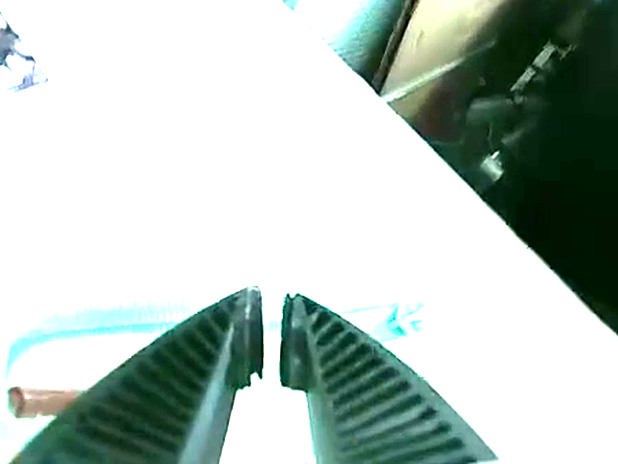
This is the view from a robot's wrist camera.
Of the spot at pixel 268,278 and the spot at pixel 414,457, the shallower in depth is the spot at pixel 414,457.
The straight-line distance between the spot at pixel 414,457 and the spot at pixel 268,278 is 32.6 cm.
